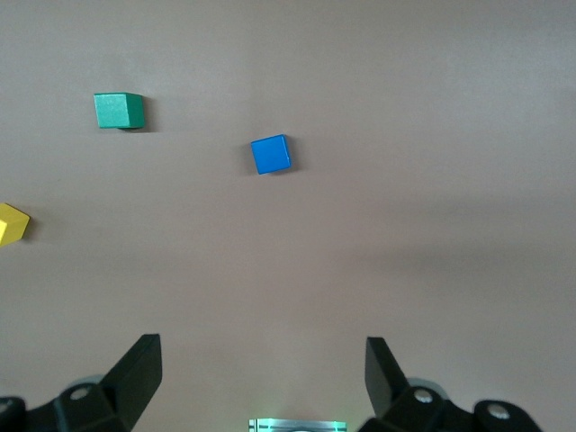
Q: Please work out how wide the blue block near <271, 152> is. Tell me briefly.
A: About 0.051 metres across.
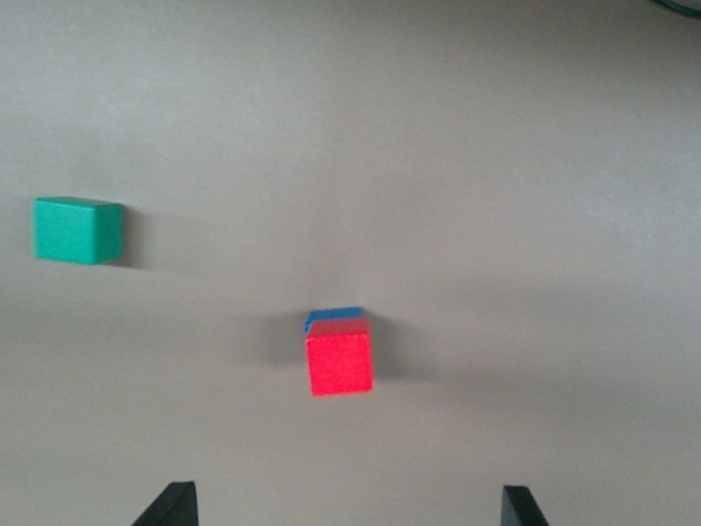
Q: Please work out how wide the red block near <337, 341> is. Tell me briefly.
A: About 0.048 metres across.
